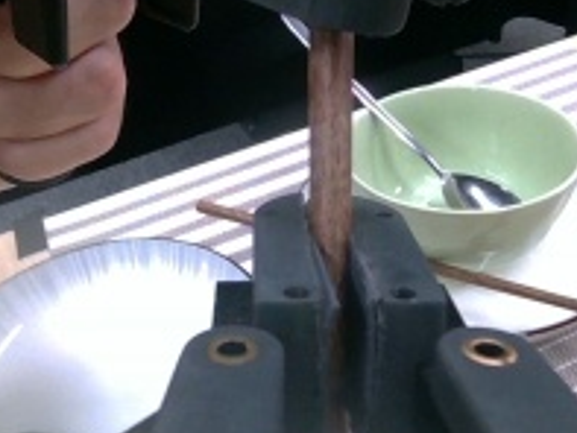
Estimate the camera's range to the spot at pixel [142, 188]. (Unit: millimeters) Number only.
465

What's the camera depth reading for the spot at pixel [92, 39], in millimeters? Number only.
156

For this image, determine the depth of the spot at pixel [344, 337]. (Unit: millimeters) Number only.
90

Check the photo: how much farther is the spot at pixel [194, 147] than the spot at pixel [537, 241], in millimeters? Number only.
1232

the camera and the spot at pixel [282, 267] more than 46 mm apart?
Yes

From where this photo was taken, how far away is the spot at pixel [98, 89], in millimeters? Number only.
161

